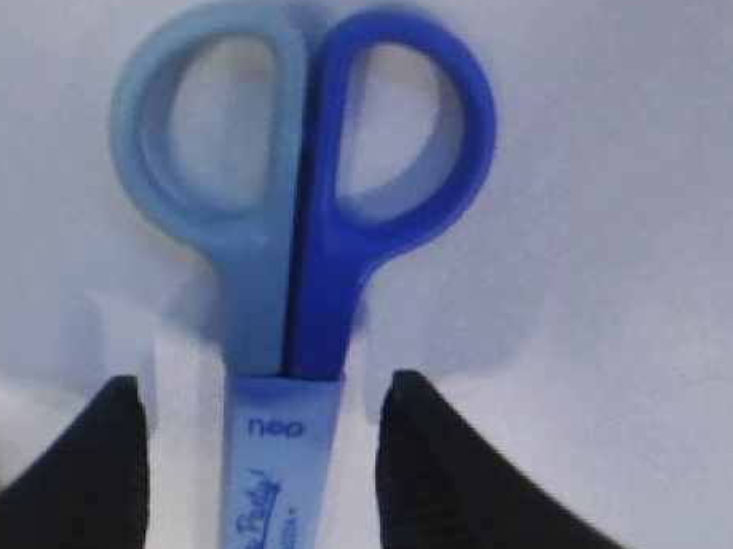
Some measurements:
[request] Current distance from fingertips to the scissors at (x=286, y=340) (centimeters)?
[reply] about 1 centimeter
